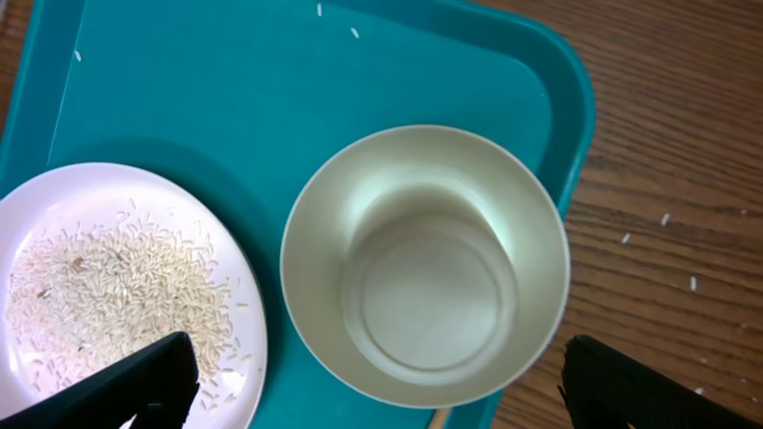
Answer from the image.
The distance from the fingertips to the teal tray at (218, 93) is 185mm.
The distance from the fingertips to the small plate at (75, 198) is 219mm.
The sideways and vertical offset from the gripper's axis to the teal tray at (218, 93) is 92mm left and 42mm up.
